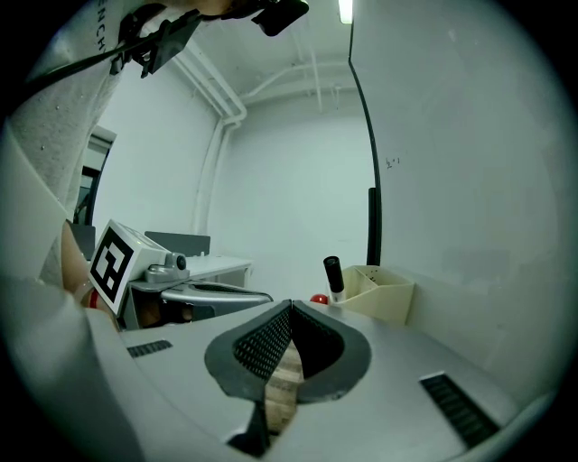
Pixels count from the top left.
### Estimate the camera's range to the spot at pixel (342,254). A rough figure will do. Answer in a sentence.
The spot at pixel (342,254) sits 1.5 meters from the camera.

### What's the camera's distance to the spot at pixel (301,189)? A rough figure will do. Answer in a sentence.
Measured from the camera, the spot at pixel (301,189) is 1.6 meters away.

### Distance of the spot at pixel (279,261) from the lens? A rough figure will do. Answer in a sentence.
The estimated depth of the spot at pixel (279,261) from the camera is 1.7 meters.

### camera to the spot at pixel (247,226) longer than camera to the spot at pixel (230,263)? Reply YES or NO.
YES

### What is the Euclidean distance between the spot at pixel (279,261) and the spot at pixel (228,281)? A rough figure will do. Answer in a sentence.
As the crow flies, the spot at pixel (279,261) to the spot at pixel (228,281) is 0.8 meters.

### How far is the spot at pixel (194,155) from me, looking through this camera? A rough figure will do. Answer in a sentence.
Along the camera's viewing axis, the spot at pixel (194,155) is 1.5 meters out.

### Kindly provide the distance between the spot at pixel (194,155) and the spot at pixel (301,189). A rough figure will do. Answer in a sentence.
The spot at pixel (194,155) and the spot at pixel (301,189) are 1.5 meters apart.

### please estimate depth for the spot at pixel (228,281)
A rough figure will do. Answer in a sentence.
From where the picture was taken, the spot at pixel (228,281) is about 1.8 meters away.

